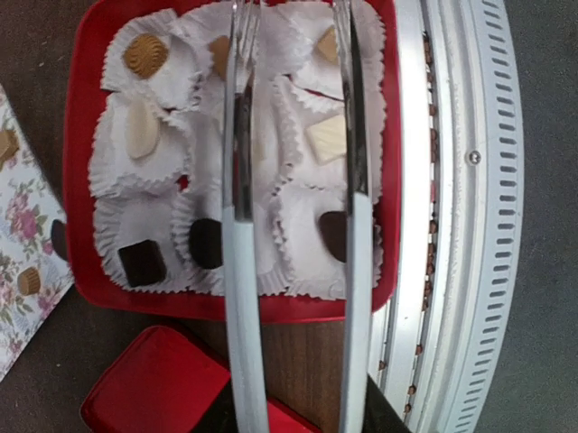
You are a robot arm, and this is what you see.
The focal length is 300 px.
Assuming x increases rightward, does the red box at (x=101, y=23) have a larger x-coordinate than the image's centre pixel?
no
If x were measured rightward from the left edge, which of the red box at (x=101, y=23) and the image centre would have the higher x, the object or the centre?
the centre
